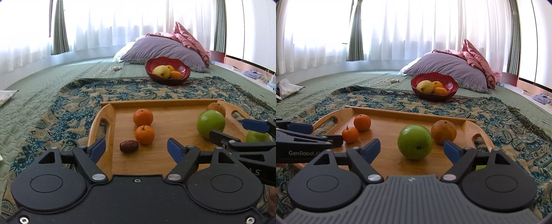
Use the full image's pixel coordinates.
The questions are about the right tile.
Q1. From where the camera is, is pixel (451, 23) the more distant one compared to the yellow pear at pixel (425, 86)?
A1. Yes

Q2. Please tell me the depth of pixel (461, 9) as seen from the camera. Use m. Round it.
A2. 1.19 meters

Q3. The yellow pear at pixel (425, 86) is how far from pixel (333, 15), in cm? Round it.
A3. 160 centimeters

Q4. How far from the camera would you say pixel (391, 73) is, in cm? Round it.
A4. 128 centimeters

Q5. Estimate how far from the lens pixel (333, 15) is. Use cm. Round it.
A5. 104 centimeters

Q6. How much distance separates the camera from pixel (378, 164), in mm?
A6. 191 millimeters

